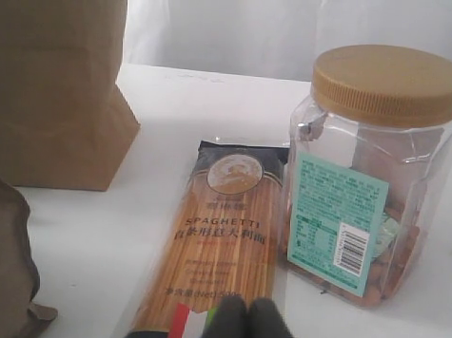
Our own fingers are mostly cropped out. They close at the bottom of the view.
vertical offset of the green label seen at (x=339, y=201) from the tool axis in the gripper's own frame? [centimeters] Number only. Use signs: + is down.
3.3

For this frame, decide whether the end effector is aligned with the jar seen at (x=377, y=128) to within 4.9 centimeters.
No

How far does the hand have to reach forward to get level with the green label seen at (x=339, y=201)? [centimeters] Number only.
18.9

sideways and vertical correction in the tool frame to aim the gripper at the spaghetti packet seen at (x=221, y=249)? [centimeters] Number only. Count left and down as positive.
(1.7, 8.0)

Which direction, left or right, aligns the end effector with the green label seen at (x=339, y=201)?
right

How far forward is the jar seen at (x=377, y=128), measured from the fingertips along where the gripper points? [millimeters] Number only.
168

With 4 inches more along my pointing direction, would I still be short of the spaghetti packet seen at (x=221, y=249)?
Yes

